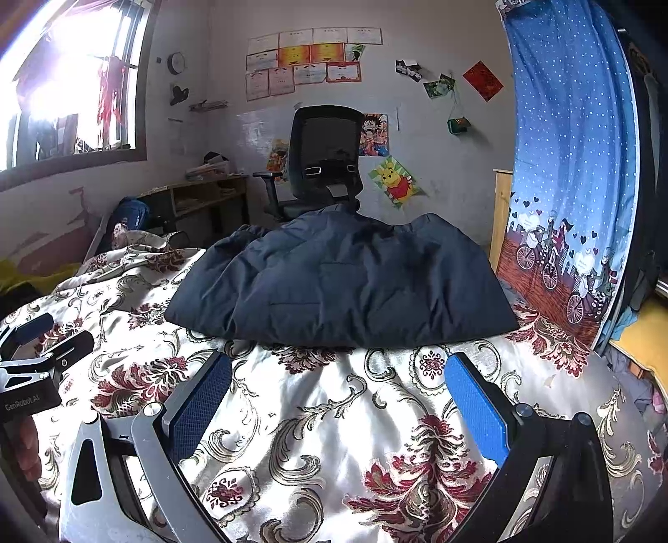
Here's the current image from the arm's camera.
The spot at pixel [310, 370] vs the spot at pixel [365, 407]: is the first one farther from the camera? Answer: Yes.
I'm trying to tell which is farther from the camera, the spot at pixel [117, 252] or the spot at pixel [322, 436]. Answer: The spot at pixel [117, 252].
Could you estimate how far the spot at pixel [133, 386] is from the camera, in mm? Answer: 251 mm.
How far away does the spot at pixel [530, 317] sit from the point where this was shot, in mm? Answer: 293 mm.
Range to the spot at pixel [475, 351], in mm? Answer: 307 mm.
